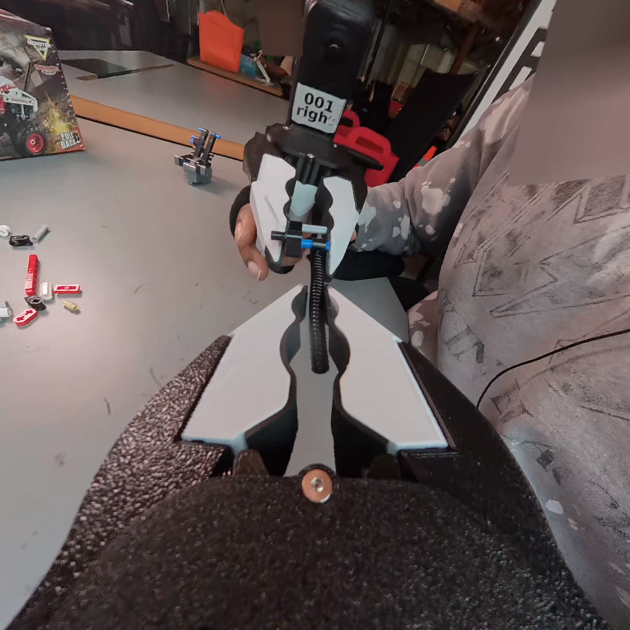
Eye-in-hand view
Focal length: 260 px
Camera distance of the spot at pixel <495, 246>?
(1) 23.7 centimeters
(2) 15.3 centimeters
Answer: 1
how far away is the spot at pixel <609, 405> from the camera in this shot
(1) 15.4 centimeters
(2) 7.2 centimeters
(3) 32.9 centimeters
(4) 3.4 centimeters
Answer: 1
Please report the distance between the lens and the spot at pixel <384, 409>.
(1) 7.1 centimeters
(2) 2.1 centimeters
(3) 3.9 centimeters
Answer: 1
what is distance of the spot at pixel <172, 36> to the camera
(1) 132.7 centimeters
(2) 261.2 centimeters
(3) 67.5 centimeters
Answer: 2
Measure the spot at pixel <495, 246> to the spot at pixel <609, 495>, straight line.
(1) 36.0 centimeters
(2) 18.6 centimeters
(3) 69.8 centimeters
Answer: 2
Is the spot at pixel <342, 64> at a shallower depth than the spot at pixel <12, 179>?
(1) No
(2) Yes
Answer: 2
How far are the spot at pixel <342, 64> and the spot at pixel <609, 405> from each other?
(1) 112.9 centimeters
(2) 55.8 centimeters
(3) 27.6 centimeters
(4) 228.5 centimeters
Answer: 3
